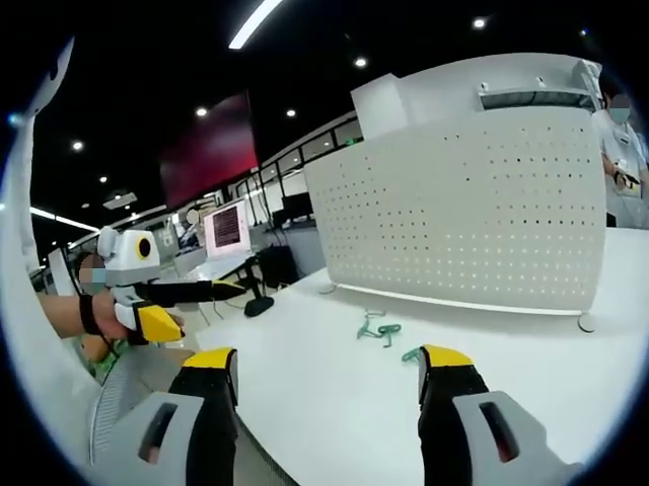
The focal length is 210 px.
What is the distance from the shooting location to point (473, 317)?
331 mm

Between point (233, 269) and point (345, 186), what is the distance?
49.4 cm

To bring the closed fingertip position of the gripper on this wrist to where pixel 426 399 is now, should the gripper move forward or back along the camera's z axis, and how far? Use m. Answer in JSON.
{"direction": "back", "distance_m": 0.062}

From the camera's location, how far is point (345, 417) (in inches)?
8.53

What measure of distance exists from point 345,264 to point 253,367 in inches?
14.15

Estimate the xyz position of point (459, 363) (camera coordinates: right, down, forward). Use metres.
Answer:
(0.062, 0.054, 0.077)

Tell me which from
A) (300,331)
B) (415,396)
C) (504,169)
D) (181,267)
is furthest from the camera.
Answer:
(181,267)

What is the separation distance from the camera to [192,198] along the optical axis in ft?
2.547

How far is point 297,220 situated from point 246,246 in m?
2.256

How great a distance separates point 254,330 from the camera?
48.9 centimetres

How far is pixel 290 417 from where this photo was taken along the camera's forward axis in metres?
0.228

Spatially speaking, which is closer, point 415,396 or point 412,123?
point 415,396

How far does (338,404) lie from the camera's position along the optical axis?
242 millimetres

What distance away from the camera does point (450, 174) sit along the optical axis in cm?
31.9

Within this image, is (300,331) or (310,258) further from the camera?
(310,258)

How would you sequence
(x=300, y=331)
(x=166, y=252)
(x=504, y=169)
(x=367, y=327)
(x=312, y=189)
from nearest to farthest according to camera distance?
1. (x=504, y=169)
2. (x=367, y=327)
3. (x=300, y=331)
4. (x=312, y=189)
5. (x=166, y=252)

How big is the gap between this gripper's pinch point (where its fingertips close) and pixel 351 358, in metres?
0.246

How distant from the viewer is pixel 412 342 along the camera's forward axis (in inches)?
12.97

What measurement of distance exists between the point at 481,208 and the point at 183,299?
0.479m

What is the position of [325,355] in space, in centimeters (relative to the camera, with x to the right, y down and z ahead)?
(-0.5, 19.2, 35.6)

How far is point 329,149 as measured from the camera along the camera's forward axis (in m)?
4.026

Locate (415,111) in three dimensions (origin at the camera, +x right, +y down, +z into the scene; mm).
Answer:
(1149, -1824, 2217)

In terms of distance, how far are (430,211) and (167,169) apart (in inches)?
43.33

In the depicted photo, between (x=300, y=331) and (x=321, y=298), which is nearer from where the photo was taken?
(x=300, y=331)

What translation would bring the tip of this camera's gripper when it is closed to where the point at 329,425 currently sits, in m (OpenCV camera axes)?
(-0.010, 0.171, 0.080)

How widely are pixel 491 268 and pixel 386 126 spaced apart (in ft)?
8.798

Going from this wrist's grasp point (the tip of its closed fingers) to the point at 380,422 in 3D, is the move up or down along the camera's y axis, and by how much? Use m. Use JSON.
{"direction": "down", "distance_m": 0.159}
